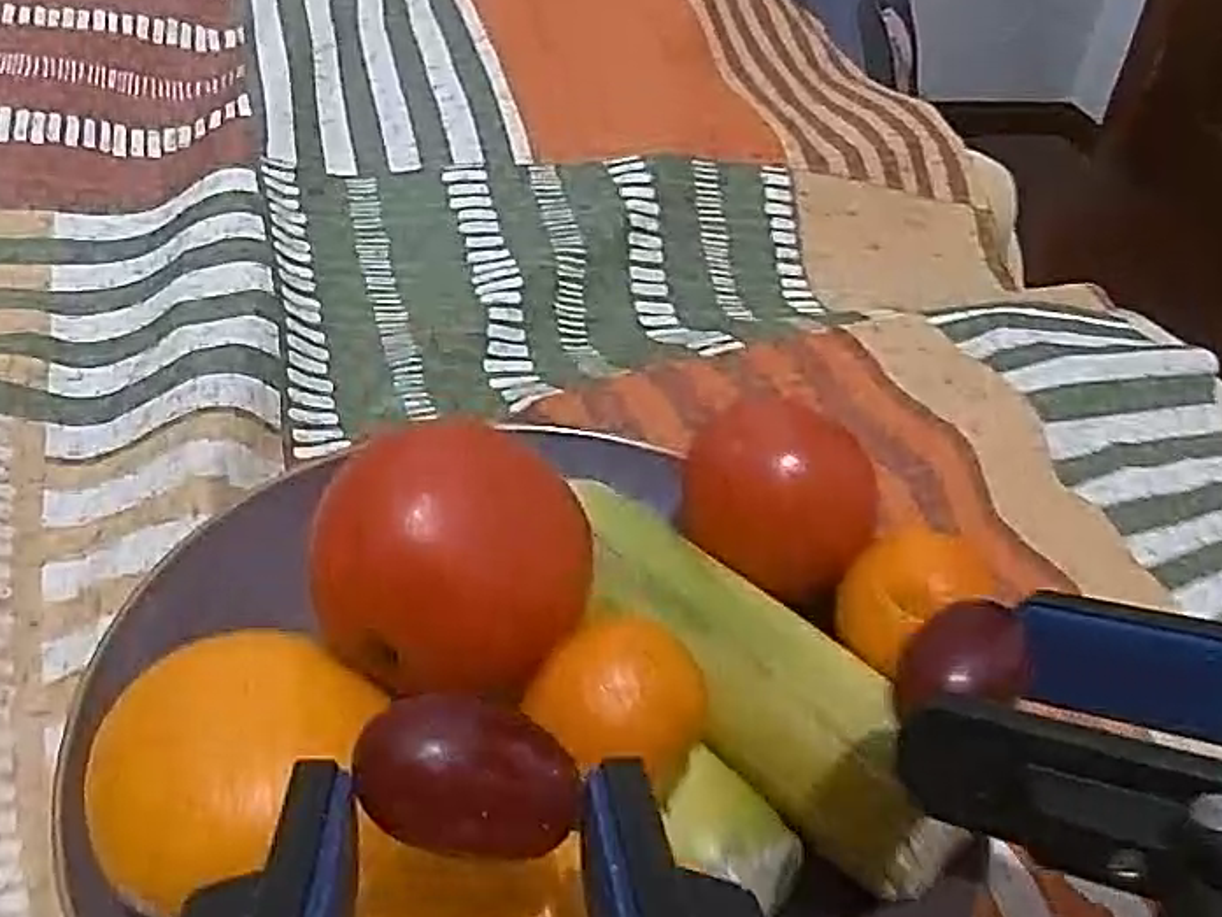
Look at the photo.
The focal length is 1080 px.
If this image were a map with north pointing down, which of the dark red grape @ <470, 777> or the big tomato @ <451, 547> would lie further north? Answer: the dark red grape
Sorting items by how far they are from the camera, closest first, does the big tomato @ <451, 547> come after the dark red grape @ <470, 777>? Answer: yes
